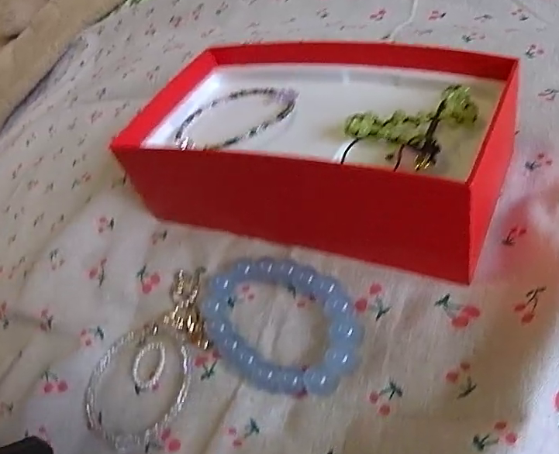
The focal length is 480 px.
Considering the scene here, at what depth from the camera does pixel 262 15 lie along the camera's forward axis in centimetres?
40.5

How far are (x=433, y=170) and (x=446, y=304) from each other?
0.053m

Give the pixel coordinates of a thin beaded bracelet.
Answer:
[233, 118]

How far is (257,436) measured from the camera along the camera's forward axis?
16.9 centimetres

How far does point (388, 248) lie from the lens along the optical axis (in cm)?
18.8

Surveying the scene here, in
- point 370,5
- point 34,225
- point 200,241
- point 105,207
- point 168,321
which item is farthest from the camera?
point 370,5

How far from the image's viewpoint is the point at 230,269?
0.224 meters

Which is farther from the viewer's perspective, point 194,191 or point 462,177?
point 194,191

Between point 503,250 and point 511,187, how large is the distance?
42 millimetres

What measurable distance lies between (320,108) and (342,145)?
0.033 m

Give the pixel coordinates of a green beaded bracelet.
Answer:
(408, 120)

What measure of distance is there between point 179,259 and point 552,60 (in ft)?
0.812

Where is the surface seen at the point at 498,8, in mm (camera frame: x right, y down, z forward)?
(154, -180, 318)

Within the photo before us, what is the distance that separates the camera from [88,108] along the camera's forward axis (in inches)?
15.75

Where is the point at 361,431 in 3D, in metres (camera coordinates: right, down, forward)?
(0.028, 0.073, 0.158)

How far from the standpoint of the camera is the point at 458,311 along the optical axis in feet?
0.566

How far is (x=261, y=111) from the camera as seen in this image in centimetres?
24.4

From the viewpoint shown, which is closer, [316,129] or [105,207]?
[316,129]

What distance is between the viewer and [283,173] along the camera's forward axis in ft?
0.603
